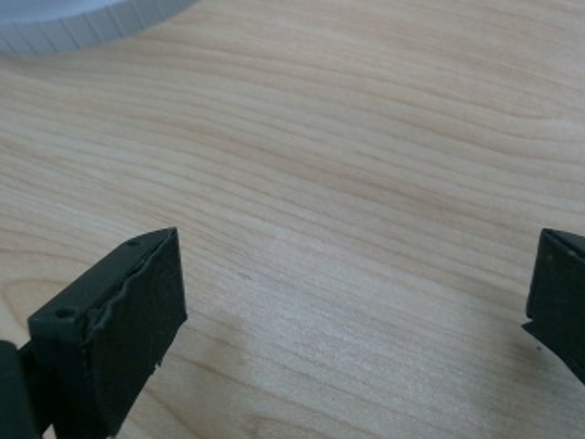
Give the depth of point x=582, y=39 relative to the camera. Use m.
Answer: roughly 0.152 m
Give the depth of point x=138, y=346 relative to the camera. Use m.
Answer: roughly 0.073 m
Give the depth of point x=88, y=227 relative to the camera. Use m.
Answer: roughly 0.135 m
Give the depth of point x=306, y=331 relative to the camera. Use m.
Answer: roughly 0.108 m
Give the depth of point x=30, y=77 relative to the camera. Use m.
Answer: roughly 0.181 m
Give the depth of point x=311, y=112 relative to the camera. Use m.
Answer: roughly 0.149 m
